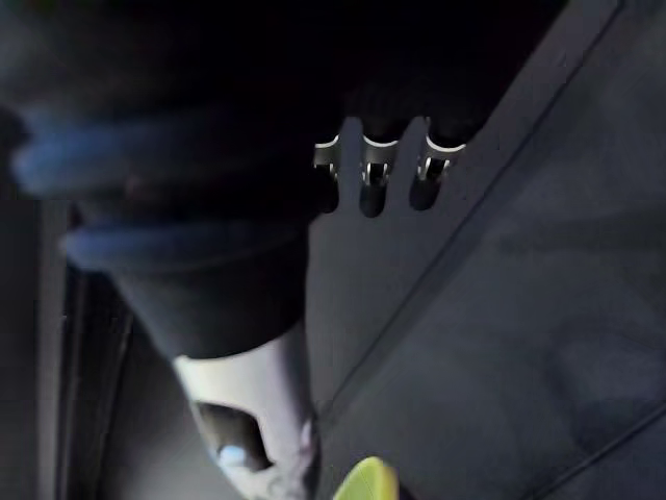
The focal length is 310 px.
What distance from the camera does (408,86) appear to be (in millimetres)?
70

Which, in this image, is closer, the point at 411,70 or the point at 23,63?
the point at 23,63

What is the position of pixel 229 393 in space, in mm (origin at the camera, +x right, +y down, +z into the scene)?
(-20, 28, 67)

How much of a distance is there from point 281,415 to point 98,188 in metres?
0.057

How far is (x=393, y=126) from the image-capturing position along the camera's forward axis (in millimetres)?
118

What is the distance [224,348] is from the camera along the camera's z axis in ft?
0.204

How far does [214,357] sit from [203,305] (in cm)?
1.3

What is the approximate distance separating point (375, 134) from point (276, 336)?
0.314 feet

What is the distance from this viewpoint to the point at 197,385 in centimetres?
6.7

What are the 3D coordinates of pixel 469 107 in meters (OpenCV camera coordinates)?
(0.037, -0.039, 0.080)

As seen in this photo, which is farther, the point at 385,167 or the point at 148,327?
the point at 385,167

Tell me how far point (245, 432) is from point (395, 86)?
0.275ft

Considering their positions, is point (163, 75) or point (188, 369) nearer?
point (163, 75)

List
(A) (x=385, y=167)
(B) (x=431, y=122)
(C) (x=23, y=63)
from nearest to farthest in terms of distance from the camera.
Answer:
(C) (x=23, y=63) → (B) (x=431, y=122) → (A) (x=385, y=167)

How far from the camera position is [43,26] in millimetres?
34

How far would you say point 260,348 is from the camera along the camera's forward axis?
6.4 centimetres

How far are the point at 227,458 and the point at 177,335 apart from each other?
0.035 m

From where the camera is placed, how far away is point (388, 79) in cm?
6.7

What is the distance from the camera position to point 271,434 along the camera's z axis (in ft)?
0.237

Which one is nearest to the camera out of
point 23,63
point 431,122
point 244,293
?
point 23,63

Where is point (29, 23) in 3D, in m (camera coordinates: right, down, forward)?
(-0.033, -0.027, 0.034)

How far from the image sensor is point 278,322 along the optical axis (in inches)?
2.53

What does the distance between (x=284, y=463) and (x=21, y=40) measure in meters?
0.089
